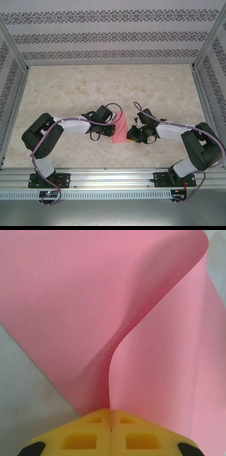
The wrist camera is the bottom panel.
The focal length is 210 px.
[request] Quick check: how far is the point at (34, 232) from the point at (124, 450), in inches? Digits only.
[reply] 3.2
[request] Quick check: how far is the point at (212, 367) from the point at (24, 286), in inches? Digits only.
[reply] 4.0
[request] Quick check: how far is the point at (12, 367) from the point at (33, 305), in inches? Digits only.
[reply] 1.0
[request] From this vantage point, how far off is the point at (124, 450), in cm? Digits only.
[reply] 6.0
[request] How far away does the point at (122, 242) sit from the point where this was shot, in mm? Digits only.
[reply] 94
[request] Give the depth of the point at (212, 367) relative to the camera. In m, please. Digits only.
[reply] 0.117
